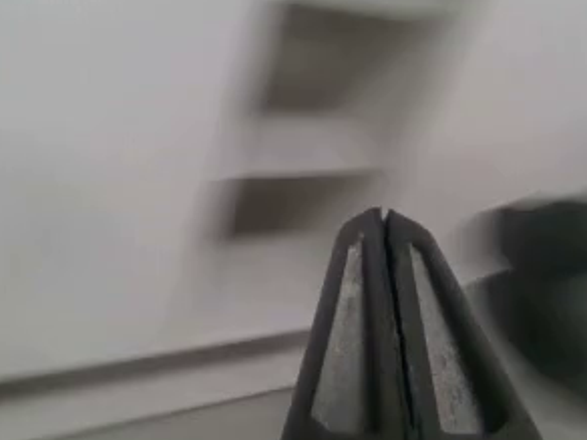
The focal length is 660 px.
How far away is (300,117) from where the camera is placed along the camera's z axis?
573 millimetres

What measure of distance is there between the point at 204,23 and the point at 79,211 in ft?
0.59

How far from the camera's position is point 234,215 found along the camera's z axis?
2.021 feet

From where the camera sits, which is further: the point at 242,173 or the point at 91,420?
the point at 91,420

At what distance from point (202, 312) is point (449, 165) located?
305mm

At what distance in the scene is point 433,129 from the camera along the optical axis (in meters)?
0.66

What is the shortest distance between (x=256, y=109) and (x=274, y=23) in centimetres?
7.4

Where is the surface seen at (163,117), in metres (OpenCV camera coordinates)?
(-0.099, -0.077, 0.510)

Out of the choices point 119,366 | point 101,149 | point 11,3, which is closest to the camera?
point 11,3

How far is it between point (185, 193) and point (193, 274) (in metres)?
0.11

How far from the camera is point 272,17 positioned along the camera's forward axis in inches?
19.52

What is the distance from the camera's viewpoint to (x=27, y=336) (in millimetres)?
589

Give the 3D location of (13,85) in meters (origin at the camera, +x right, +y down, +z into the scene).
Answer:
(-0.180, -0.086, 0.434)

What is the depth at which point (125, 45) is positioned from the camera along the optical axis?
45.5cm

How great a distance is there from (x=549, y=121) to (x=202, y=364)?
1.633ft

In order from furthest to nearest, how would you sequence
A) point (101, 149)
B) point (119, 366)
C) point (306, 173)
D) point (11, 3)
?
point (119, 366) > point (306, 173) > point (101, 149) > point (11, 3)

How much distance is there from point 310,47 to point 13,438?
50.7 centimetres

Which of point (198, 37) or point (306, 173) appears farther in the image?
point (306, 173)

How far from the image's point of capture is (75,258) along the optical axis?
558 mm

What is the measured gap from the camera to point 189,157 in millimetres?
547

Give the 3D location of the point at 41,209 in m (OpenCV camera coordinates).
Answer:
(-0.192, -0.007, 0.508)

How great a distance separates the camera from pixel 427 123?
650 millimetres

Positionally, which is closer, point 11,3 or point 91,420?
point 11,3
